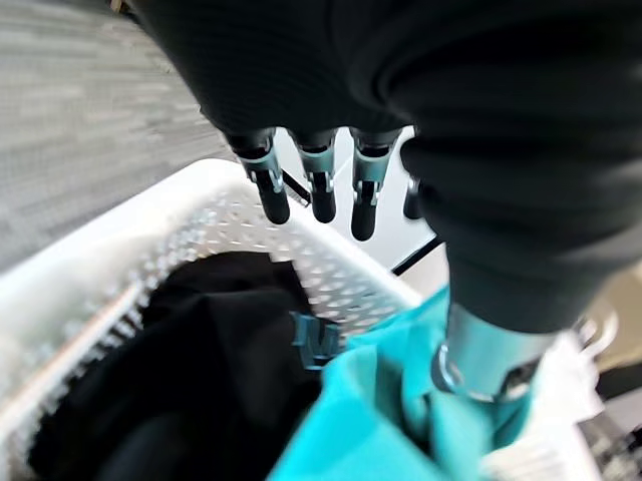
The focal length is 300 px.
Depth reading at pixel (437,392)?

About 10.2 cm

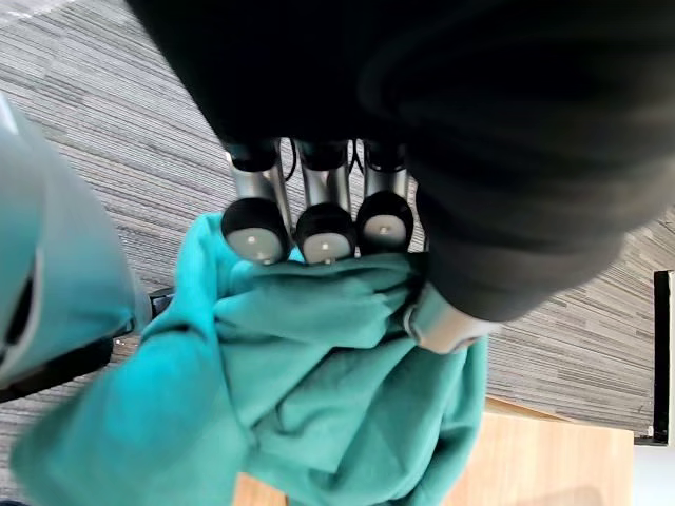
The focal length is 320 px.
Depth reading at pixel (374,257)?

About 11.1 cm

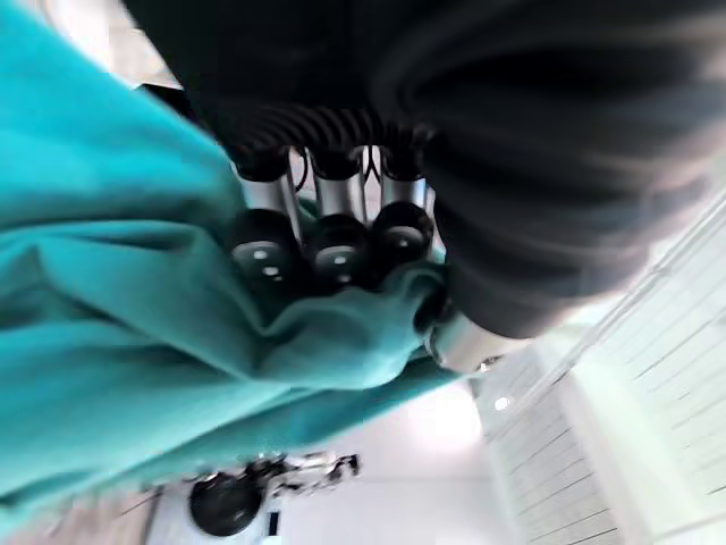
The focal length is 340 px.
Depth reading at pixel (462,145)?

About 6.1 cm

